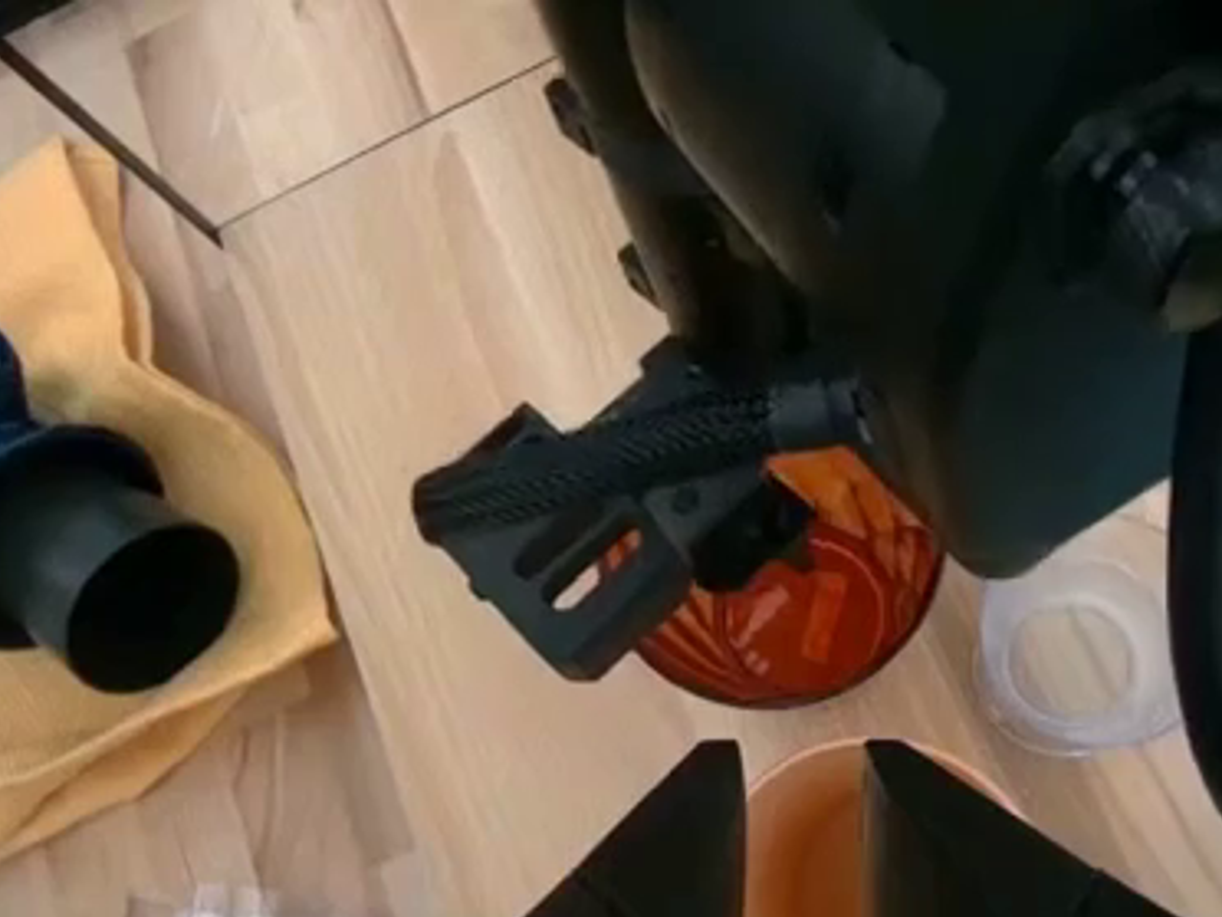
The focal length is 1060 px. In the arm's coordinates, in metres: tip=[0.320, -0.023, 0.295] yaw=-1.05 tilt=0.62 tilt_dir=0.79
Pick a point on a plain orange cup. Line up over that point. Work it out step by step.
Plain orange cup: pixel (822, 905)
Going straight down, the gripper lands at: (900, 835)
Offset right in the image ≈ -0.014 m
Offset up in the image ≈ -0.018 m
Image right, in the arm's axes = (cos(yaw), sin(yaw)) = (cos(-1.05), sin(-1.05)) = (0.498, -0.867)
Image up, in the arm's axes = (-sin(yaw), cos(yaw)) = (0.867, 0.498)
Move = offset right · image right + offset up · image up = -0.014 · (0.498, -0.867) + (-0.018) · (0.867, 0.498) = (-0.023, 0.003) m
Goal = tip + move = (0.320, -0.023) + (-0.023, 0.003) = (0.297, -0.020) m
Length of the move = √((-0.023)² + 0.003²) = 0.023 m
Lined up already (within 0.02 m)? 0.023 ≥ 0.02, so no
